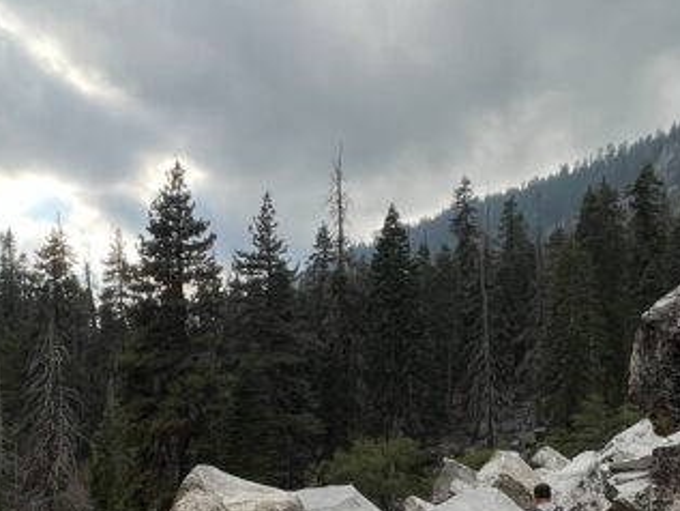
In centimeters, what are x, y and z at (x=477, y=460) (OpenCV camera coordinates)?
(576, 887, 3662)

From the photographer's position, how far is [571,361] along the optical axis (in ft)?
164

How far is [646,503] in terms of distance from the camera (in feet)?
30.9

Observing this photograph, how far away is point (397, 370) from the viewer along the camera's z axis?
55983mm

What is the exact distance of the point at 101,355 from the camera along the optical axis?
2482 inches

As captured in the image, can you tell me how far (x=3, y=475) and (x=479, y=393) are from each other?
1224 inches

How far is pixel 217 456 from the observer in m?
32.5

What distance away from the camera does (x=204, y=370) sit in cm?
3213

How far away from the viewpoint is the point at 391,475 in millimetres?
33611

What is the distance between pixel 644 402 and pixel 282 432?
27206mm

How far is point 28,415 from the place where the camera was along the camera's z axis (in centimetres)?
3558

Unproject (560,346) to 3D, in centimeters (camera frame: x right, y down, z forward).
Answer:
(1286, 571, 5202)

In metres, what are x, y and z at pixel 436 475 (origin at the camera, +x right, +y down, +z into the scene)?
(4.00, 9.42, 36.13)

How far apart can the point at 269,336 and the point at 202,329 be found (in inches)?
285

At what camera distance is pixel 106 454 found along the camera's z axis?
114ft
